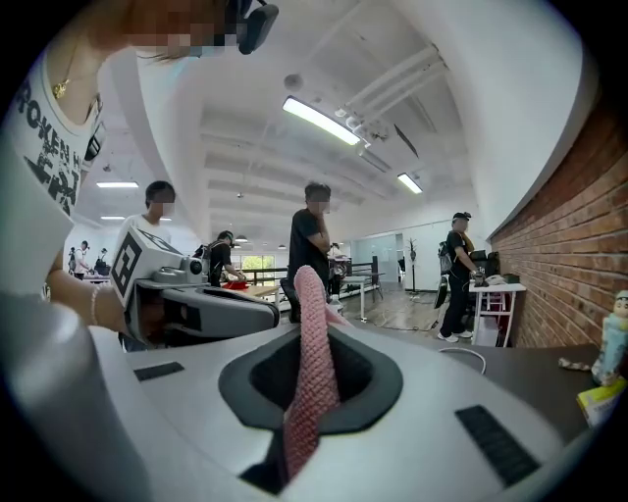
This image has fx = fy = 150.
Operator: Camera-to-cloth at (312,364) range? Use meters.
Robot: 0.07 m
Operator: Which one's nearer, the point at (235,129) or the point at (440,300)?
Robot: The point at (440,300)
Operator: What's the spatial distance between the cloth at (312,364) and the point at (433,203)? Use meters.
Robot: 5.28 m
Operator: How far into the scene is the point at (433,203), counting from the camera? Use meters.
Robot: 3.70 m
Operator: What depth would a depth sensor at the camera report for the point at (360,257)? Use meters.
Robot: 5.68 m
